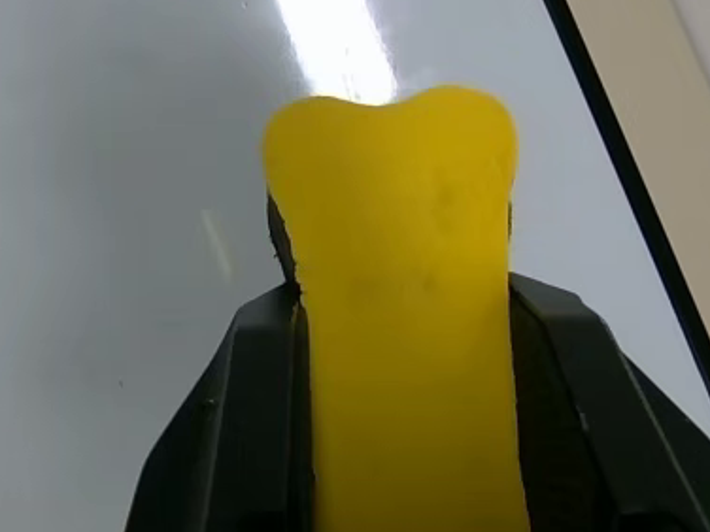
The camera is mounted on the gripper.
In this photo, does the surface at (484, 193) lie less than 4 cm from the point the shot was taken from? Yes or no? No.
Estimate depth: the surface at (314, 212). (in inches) Around 3.4 in.
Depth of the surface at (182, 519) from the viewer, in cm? Around 6.3 cm.
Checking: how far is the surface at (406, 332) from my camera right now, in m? Around 0.083 m.
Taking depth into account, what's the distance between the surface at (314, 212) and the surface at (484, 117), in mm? Around 26 mm.
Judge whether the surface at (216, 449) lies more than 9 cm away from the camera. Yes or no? No.
